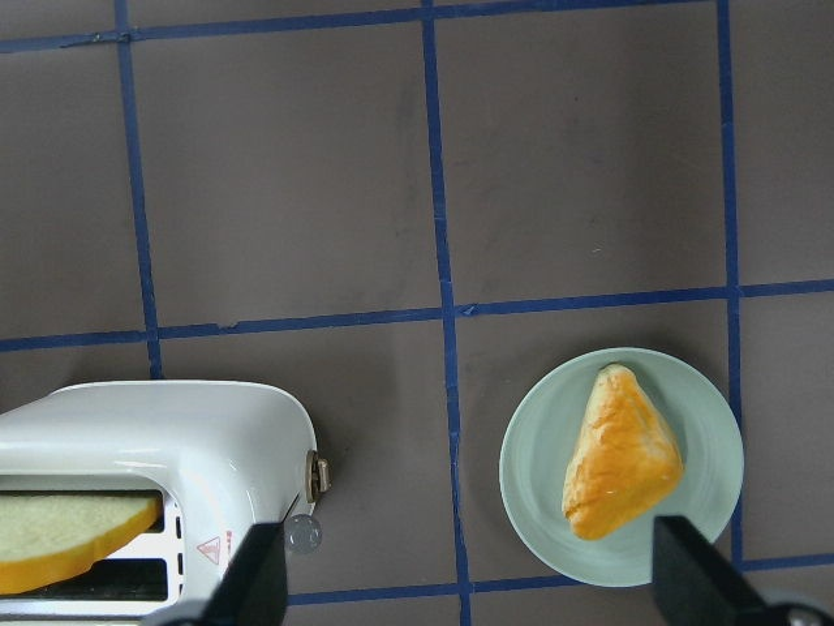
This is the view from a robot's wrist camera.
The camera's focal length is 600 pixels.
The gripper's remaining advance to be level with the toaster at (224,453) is 19.5 cm.
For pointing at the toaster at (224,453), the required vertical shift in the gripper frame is down.
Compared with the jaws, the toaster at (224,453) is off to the left.
